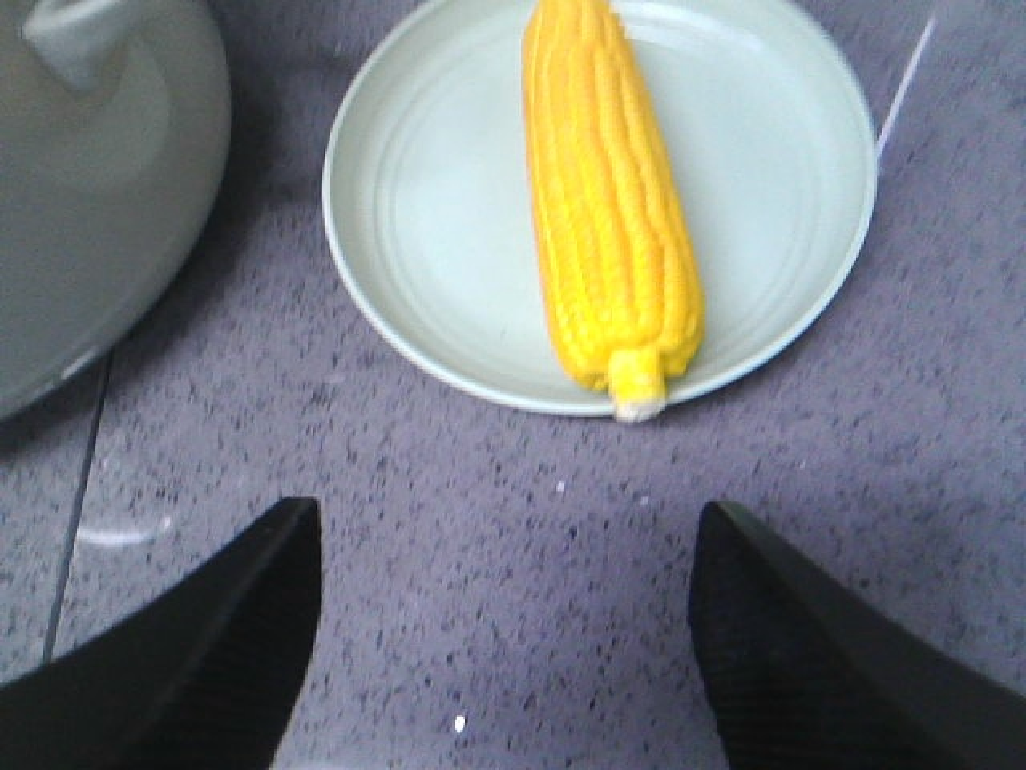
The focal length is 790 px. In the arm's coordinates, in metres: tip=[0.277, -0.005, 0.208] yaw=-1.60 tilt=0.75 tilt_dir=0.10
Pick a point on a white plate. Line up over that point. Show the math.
White plate: pixel (760, 105)
Spot straight below the gripper: (555, 615)
Offset right in the picture ≈ 0.079 m
Offset up in the picture ≈ 0.187 m
Picture right, in the arm's axes = (cos(yaw), sin(yaw)) = (cos(-1.60), sin(-1.60)) = (-0.029, -1.000)
Picture up, in the arm's axes = (-sin(yaw), cos(yaw)) = (1.000, -0.029)
Move = offset right · picture right + offset up · picture up = 0.079 · (-0.029, -1.000) + 0.187 · (1.000, -0.029) = (0.185, -0.084) m
Target = tip + move = (0.277, -0.005) + (0.185, -0.084) = (0.462, -0.089) m
Length of the move = √(0.185² + (-0.084)²) = 0.203 m
Lined up already (within 0.02 m)? 0.203 ≥ 0.02, so no
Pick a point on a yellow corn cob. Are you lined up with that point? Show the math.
Yellow corn cob: pixel (626, 308)
Spot straight below the gripper: (555, 615)
Offset right in the picture ≈ 0.023 m
Offset up in the picture ≈ 0.083 m
Picture right, in the arm's axes = (cos(yaw), sin(yaw)) = (cos(-1.60), sin(-1.60)) = (-0.029, -1.000)
Picture up, in the arm's axes = (-sin(yaw), cos(yaw)) = (1.000, -0.029)
Move = offset right · picture right + offset up · picture up = 0.023 · (-0.029, -1.000) + 0.083 · (1.000, -0.029) = (0.082, -0.025) m
Target = tip + move = (0.277, -0.005) + (0.082, -0.025) = (0.359, -0.030) m
Length of the move = √(0.082² + (-0.025)²) = 0.086 m
Lined up (within 0.02 m)? 0.086 ≥ 0.02, so no
